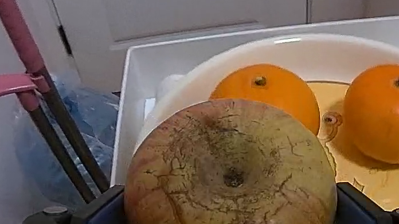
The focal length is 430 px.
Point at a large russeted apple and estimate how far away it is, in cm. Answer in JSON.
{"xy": [231, 196], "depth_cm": 11.8}
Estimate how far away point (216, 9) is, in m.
1.228
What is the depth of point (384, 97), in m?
0.207
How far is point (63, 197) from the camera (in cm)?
76.6
